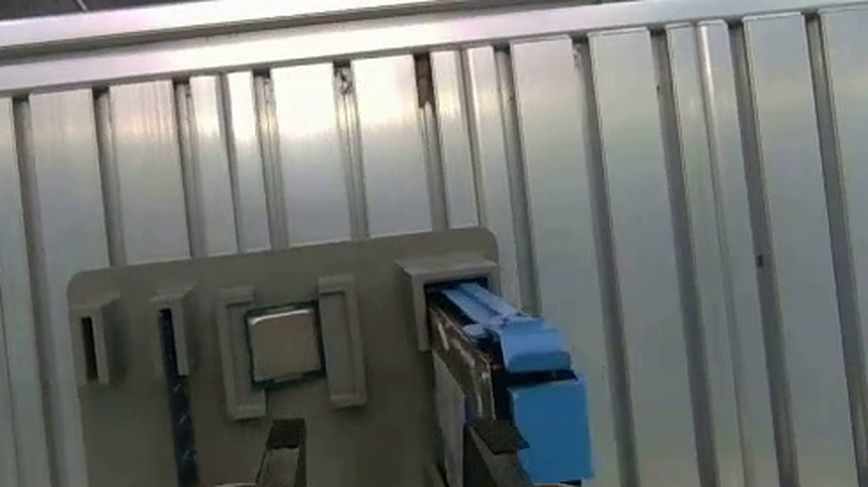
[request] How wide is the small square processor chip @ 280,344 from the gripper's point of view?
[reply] 3.1 centimeters
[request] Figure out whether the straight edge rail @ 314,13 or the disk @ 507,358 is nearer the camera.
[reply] the disk
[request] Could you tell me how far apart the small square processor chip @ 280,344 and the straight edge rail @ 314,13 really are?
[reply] 16.1 centimeters
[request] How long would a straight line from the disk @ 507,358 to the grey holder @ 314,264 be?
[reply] 16.1 centimeters
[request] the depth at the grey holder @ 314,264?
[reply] 33.7 centimeters
